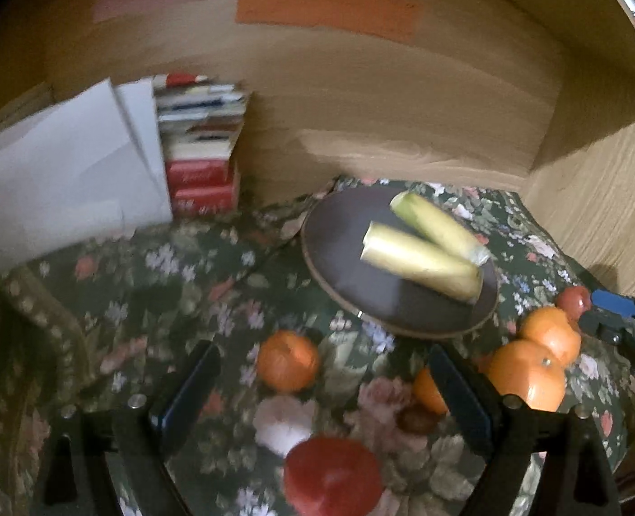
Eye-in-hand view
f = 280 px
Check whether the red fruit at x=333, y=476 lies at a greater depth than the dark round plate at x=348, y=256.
no
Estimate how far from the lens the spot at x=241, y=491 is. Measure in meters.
Looks like 0.10 meters.
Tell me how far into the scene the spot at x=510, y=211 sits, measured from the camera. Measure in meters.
I'd estimate 0.39 meters.
